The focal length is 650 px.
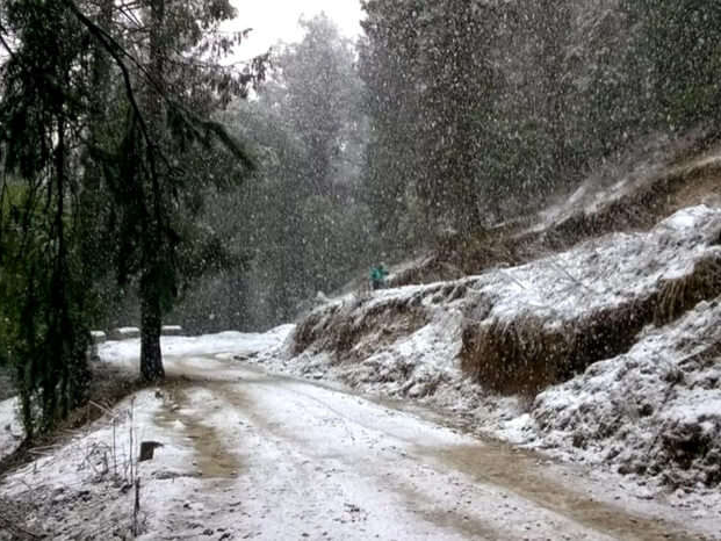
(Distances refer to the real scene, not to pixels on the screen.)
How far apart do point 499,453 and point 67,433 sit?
287 inches

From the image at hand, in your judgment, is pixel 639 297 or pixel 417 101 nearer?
pixel 639 297

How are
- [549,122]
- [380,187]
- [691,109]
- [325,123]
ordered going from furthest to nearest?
[325,123] → [380,187] → [549,122] → [691,109]

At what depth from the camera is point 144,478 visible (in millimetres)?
6941

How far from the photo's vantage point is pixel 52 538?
6059mm

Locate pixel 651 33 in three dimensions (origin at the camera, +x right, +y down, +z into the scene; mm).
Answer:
(9611, -7829, 21116)

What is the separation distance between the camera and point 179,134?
639 centimetres

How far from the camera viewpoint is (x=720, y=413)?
634cm

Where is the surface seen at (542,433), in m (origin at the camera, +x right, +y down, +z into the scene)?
(2.44, 2.18, 8.60)

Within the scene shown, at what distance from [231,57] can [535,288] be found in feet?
35.8

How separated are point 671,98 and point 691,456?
17.9 metres

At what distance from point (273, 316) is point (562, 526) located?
48815 millimetres

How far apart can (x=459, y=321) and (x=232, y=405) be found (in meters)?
5.37

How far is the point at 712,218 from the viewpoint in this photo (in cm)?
945

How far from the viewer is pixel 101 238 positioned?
664 centimetres

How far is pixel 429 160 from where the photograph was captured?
90.4ft

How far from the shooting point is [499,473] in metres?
7.09

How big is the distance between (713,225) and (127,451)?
8671 millimetres

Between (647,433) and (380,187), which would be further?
(380,187)

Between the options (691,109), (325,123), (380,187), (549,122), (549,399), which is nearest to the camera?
(549,399)

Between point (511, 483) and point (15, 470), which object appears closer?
point (511, 483)

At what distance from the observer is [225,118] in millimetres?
25197

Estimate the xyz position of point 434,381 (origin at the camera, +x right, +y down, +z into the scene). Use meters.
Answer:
(1.53, 2.27, 13.23)
